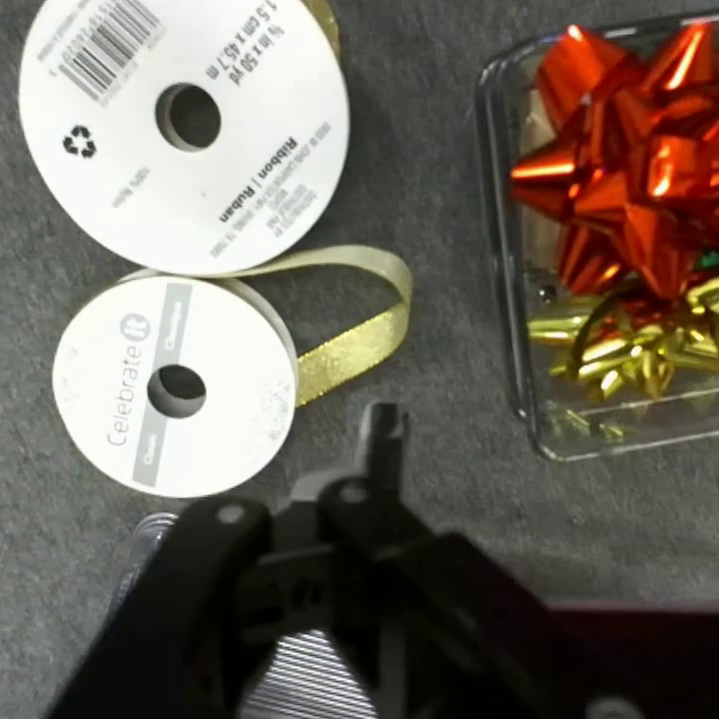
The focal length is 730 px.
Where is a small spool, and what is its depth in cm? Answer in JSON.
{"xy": [229, 399], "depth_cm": 25.8}
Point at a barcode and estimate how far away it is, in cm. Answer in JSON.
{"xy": [110, 44], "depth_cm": 21.8}
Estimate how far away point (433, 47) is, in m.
0.247
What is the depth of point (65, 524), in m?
0.289
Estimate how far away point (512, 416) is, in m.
0.293
